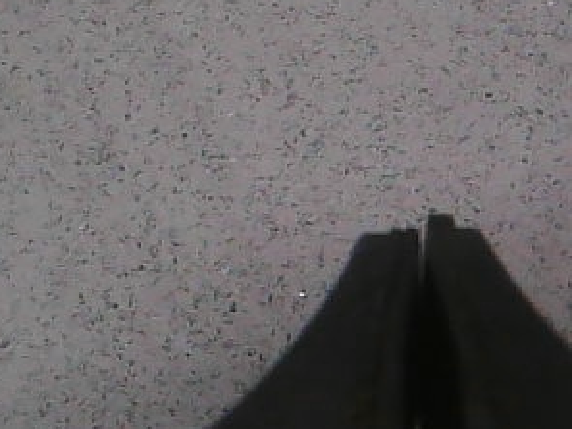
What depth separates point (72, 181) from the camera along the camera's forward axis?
45.7 centimetres

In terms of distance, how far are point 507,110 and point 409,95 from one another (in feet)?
0.153

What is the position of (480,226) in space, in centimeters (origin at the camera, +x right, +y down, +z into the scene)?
(8.4, 0.6, 40.7)

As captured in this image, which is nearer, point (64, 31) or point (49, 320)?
point (49, 320)

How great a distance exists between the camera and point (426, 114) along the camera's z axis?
0.431m

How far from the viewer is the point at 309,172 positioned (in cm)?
43.4

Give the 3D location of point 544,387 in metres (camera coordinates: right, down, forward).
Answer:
(0.022, 0.015, 0.082)

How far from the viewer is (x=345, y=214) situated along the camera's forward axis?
42.3 cm

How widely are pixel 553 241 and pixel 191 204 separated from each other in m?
0.162

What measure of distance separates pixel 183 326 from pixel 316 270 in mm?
60

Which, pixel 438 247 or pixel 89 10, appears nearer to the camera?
pixel 438 247

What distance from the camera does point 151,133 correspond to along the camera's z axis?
18.01 inches

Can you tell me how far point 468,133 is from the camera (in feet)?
1.389

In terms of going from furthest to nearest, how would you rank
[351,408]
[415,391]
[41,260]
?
[41,260] → [415,391] → [351,408]

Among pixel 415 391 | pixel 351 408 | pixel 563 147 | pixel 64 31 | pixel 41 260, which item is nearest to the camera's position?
pixel 351 408

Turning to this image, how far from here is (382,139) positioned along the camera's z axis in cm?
43.2

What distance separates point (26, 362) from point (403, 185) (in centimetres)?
17.4

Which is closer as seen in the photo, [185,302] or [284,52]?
[185,302]

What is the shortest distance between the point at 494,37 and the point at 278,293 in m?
0.156

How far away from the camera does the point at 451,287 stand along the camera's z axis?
4.07 inches

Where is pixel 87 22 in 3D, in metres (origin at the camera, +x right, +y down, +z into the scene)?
(-0.100, -0.097, 0.487)

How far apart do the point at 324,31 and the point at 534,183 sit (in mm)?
128

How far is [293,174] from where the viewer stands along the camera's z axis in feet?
1.427
